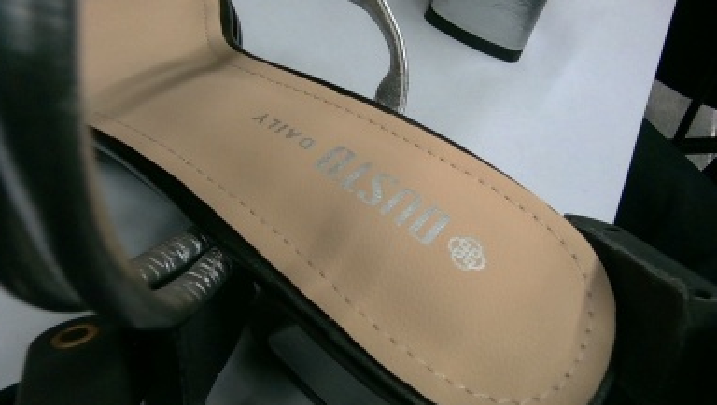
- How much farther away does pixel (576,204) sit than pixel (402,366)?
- About 96 millimetres.
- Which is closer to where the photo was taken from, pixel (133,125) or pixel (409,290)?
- Pixel (409,290).
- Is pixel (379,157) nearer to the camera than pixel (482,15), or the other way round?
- Pixel (379,157).
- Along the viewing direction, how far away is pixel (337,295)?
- About 63 millimetres.
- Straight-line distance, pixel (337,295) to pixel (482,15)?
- About 169 millimetres.
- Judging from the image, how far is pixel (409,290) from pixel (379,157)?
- About 30 millimetres.
